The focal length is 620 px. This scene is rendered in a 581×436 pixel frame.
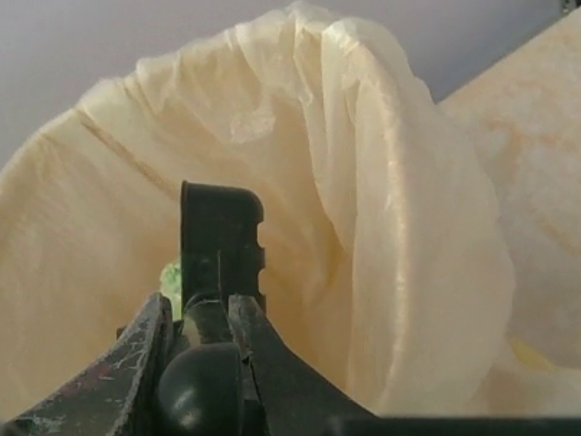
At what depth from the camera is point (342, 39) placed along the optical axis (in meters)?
0.283

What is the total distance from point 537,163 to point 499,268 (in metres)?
0.285

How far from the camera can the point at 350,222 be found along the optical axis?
0.352 metres

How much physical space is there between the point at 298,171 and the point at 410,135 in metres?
0.127

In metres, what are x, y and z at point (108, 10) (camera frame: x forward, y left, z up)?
(0.500, 0.151, 0.171)

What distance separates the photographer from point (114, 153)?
1.196ft

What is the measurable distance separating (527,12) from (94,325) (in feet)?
1.801

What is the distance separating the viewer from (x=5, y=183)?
0.352m

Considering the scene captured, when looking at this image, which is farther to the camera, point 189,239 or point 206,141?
point 206,141

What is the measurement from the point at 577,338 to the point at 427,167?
28.9 cm

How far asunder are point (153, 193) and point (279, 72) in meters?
0.117

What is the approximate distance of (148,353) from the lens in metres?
0.101

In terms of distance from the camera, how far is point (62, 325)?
357 millimetres

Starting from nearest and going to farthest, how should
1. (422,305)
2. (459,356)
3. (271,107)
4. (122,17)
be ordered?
(422,305), (459,356), (271,107), (122,17)

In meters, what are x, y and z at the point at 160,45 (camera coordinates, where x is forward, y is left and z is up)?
(0.538, 0.115, 0.152)

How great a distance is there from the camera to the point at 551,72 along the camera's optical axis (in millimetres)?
606

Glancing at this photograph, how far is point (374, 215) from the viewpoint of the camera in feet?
0.797

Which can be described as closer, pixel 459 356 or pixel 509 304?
pixel 459 356

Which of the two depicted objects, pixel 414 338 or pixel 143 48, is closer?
pixel 414 338

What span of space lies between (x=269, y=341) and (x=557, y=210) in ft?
1.551

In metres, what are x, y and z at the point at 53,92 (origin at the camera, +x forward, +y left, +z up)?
(0.526, 0.207, 0.110)

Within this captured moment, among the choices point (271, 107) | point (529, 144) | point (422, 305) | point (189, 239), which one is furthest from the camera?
point (529, 144)

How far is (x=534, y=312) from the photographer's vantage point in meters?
0.489
